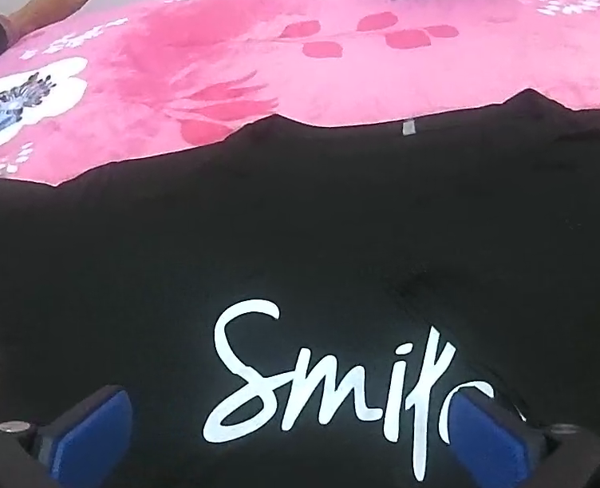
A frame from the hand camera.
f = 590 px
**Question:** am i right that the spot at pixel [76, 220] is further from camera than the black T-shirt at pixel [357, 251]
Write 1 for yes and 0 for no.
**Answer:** 1

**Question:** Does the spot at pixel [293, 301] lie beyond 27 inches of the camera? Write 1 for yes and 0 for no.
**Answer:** 0

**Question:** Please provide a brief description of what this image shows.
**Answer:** A black garment with white lettering lies spread out on a pink patterned fabric, with two blue-padded gripper fingers visible at the lower edge.

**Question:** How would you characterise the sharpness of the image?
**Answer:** Somewhat soft and slightly grainy

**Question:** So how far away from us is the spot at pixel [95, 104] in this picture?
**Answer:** The spot at pixel [95, 104] is at a depth of 23.8 inches.

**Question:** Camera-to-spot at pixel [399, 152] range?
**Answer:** The z-distance from the camera to the spot at pixel [399, 152] is 15.4 inches.

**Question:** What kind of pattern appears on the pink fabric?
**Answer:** A floral and leaf pattern

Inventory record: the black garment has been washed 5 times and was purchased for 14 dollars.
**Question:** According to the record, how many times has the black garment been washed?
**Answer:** The black garment has been washed 5 times.

